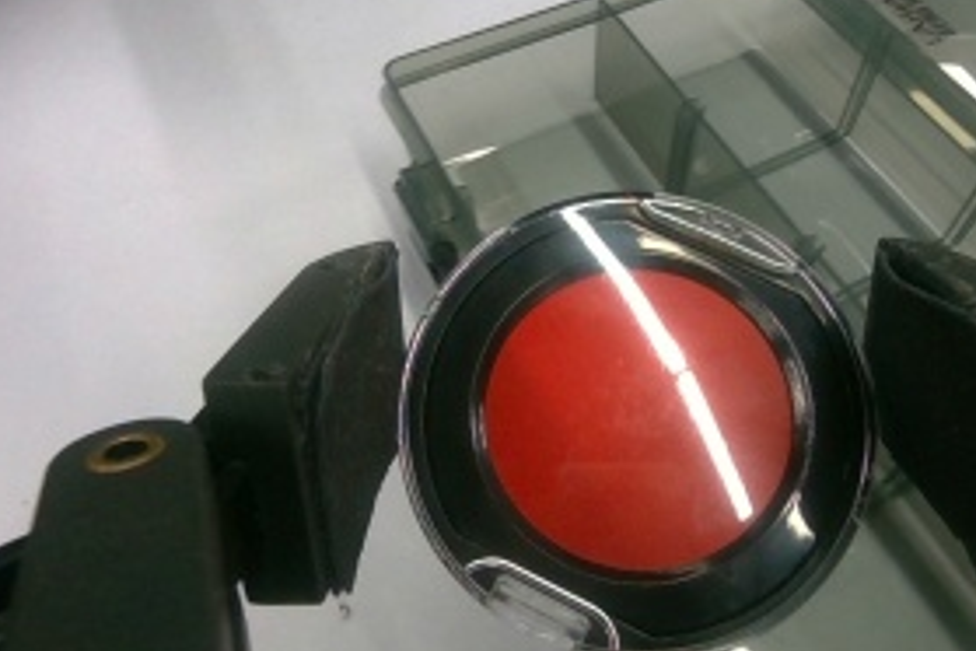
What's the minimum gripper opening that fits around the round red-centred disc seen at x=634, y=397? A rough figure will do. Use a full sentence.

The span of the round red-centred disc seen at x=634, y=397 from edge to edge is 4 cm.

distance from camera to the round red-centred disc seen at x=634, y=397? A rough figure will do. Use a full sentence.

The distance between the lens and the round red-centred disc seen at x=634, y=397 is 9 cm.

